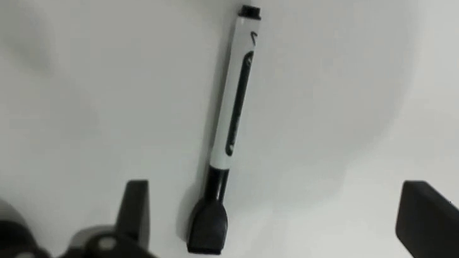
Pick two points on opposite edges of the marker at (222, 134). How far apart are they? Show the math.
Real size ≈ 12.0 cm
Edges: (204, 253), (243, 6)
Size in the image = √((243 − 204)² + (253 − 6)²) = 250 px
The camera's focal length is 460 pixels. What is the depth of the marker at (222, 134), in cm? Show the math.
Depth = focal length × real size ÷ size in the image = 460 × 12.0 ÷ 250 = 22.1 cm
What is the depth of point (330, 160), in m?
0.233
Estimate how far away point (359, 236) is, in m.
0.250
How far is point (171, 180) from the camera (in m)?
0.224
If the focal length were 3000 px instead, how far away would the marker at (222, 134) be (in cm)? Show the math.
Depth = focal length × real size ÷ size in the image = 3000 × 12.0 ÷ 250 = 144.0 cm
